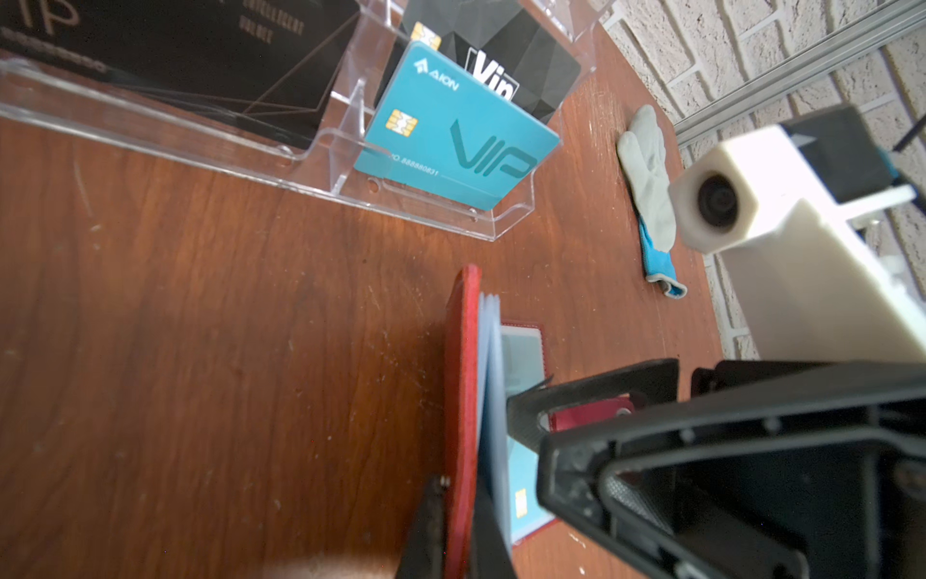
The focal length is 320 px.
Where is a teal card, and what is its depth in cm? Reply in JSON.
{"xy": [464, 143], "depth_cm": 14.6}
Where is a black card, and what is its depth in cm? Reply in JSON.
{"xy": [239, 61], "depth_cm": 9.8}
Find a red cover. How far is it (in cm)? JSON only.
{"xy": [461, 505], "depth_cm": 7.1}
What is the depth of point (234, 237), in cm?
10.9
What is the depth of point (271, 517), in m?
0.099
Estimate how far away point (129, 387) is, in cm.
8.6
